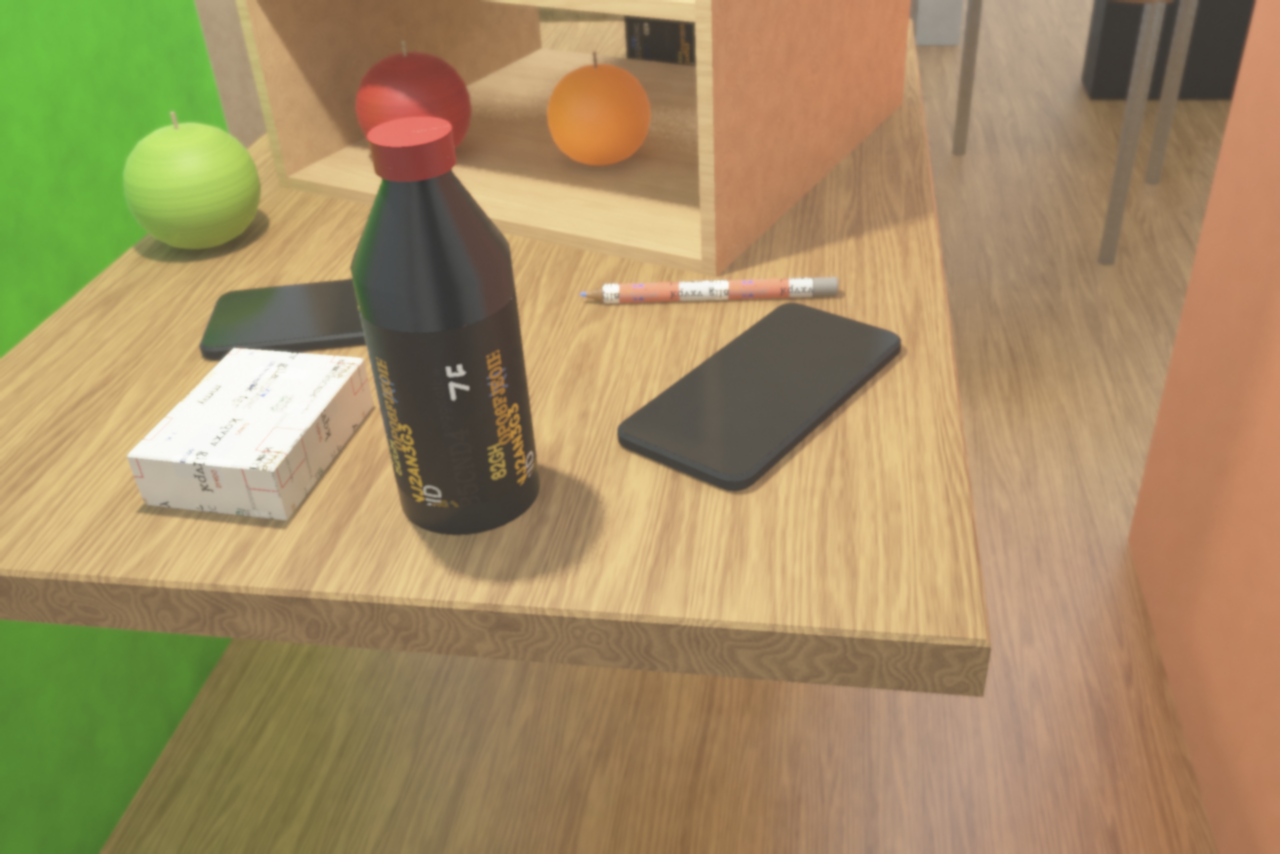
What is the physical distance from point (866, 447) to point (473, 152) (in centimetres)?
42.8

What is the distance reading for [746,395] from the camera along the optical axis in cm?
54.4

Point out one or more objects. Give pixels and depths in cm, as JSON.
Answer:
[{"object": "pen", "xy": [715, 290], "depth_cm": 63.4}, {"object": "phone", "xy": [759, 395], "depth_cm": 54.4}]

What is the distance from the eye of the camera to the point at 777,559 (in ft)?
1.508

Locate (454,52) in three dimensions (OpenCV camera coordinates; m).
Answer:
(-0.148, -0.299, 0.925)

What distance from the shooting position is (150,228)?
0.703 metres

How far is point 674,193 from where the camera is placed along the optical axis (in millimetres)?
744

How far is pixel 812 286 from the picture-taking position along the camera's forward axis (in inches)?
24.85

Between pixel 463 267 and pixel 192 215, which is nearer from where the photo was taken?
pixel 463 267

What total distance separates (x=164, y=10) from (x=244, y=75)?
106.2 cm

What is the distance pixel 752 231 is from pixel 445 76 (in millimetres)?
243

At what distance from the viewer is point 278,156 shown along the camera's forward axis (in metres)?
0.797

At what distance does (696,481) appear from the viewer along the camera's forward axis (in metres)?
0.505

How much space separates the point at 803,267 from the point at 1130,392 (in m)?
1.146

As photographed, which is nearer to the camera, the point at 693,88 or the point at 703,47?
the point at 703,47

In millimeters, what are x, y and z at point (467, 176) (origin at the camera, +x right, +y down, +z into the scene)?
(-117, -170, 786)

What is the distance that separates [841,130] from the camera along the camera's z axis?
785 millimetres

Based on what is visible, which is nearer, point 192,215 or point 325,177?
point 192,215
